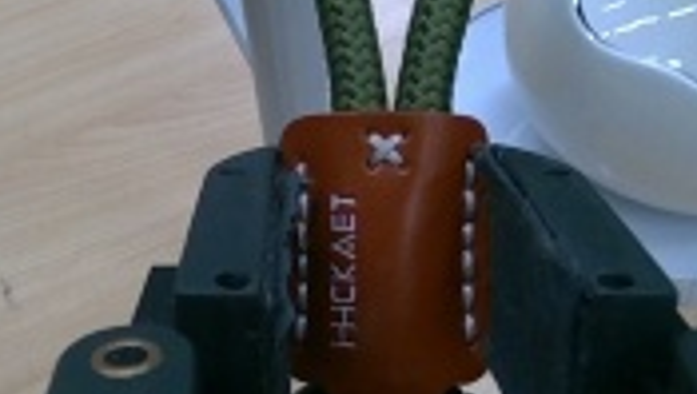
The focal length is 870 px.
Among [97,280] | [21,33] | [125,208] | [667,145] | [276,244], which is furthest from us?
[21,33]

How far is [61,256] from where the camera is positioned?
310mm

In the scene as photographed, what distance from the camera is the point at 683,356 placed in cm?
7.4

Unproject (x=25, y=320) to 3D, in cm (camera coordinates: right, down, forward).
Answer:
(-11.0, 4.2, 29.0)

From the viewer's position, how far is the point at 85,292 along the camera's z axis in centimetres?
29.8

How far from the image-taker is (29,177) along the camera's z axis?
1.108ft

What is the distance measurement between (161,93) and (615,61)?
200mm

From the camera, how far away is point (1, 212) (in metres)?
0.325

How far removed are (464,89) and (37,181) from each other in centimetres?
17.4

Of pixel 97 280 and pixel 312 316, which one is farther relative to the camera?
pixel 97 280

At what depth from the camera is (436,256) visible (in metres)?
0.102

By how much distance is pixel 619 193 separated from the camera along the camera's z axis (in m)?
0.286

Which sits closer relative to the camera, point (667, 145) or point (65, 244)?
point (667, 145)

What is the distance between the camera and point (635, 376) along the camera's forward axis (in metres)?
0.079

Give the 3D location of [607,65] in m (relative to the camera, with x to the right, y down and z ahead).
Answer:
(0.072, -0.037, 0.246)

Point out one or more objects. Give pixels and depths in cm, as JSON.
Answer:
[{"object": "key strap", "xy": [380, 264], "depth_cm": 10.1}]

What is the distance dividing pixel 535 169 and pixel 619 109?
16.5 cm

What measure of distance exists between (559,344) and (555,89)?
0.645 feet
